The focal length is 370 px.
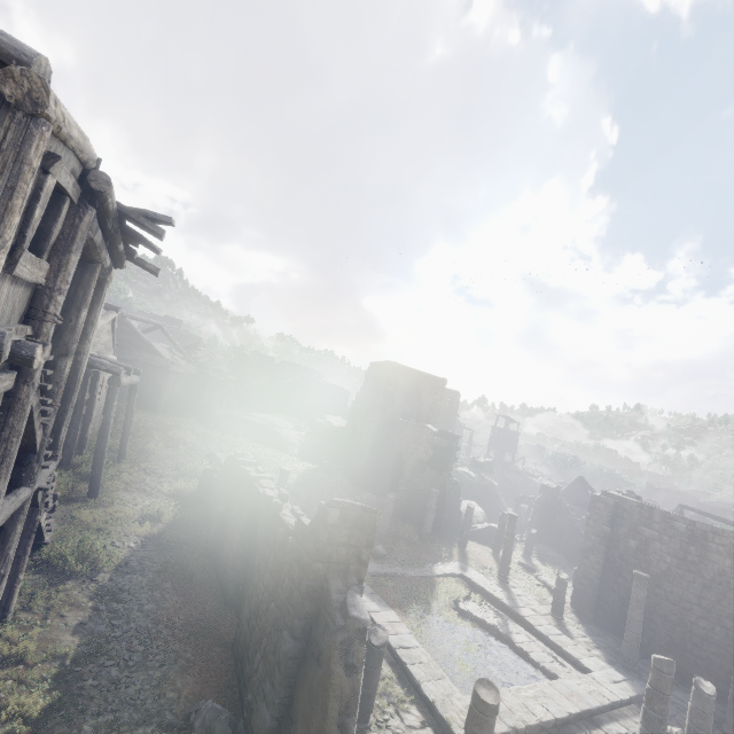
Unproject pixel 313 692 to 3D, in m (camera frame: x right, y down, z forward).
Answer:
(-0.93, 5.66, 6.39)

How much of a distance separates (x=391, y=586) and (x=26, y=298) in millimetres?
17915

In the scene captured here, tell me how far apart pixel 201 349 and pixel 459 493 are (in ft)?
104

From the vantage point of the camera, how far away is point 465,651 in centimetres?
1415

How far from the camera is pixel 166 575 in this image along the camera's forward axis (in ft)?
40.2

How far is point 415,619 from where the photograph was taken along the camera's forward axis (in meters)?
15.5

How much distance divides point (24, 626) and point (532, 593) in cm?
2272

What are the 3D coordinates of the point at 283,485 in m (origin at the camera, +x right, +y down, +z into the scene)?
(-4.29, 6.13, 18.95)

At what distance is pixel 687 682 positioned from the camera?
1612 cm

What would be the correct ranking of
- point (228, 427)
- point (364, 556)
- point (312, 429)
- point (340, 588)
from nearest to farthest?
point (340, 588)
point (364, 556)
point (228, 427)
point (312, 429)

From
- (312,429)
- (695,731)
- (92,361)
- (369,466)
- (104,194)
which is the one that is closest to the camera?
(104,194)

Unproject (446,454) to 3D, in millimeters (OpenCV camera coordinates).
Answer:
(6125, 6742, 28203)

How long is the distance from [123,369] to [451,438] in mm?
21822

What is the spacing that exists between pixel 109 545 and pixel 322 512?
10783mm

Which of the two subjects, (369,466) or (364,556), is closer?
(364,556)

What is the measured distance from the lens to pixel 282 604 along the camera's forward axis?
304 inches

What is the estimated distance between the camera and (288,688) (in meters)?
6.99

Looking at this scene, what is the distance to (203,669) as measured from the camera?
9445 millimetres

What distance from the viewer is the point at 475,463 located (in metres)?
43.2

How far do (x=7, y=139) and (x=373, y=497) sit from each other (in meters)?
24.3

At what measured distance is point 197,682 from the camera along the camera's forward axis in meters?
8.97

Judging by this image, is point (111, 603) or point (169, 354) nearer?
point (111, 603)

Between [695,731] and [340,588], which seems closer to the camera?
[340,588]
